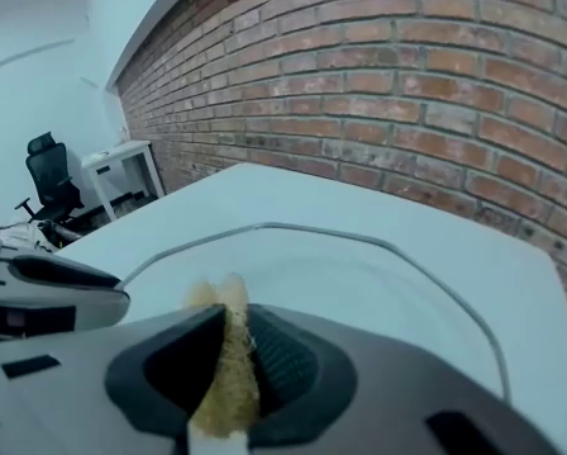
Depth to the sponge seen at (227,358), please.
9.9 centimeters
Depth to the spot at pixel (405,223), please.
31.2 centimeters
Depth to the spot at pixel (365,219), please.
32.2 centimeters
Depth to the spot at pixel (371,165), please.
47.4 centimeters
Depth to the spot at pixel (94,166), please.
94.9 centimeters
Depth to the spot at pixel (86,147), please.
129.6 centimeters
